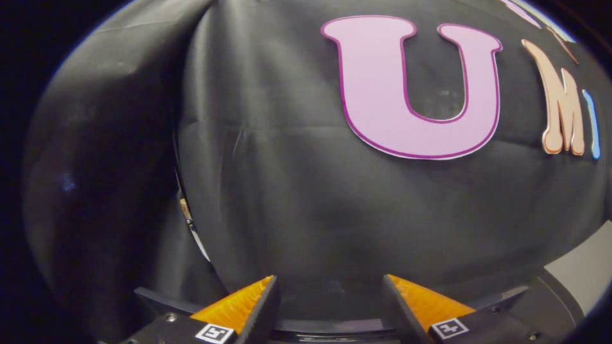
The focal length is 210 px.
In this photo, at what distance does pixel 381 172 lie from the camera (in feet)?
1.052

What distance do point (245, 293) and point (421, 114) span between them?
0.340m

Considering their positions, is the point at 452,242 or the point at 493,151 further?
the point at 452,242

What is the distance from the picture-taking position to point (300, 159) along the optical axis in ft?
1.106

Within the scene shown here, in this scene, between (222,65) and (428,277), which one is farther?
(428,277)

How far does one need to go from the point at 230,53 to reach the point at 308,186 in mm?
296

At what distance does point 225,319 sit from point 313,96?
334 millimetres

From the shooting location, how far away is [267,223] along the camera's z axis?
34.0 centimetres

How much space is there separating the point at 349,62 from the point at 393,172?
0.217 metres

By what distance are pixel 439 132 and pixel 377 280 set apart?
1.073ft

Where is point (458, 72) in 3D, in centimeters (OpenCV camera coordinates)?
(23.2, -19.8, 23.6)

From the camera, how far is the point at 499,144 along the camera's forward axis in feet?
0.807

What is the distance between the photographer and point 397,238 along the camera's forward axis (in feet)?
1.078

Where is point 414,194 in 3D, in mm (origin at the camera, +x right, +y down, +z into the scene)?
(179, 40, 315)

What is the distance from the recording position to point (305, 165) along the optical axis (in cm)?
33.8

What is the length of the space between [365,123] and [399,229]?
215mm

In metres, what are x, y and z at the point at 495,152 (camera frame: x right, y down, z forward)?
(0.319, -0.054, 0.253)

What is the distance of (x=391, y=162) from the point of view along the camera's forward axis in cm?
31.5

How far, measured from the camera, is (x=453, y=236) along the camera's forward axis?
1.007ft

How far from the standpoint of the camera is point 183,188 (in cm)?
29.6
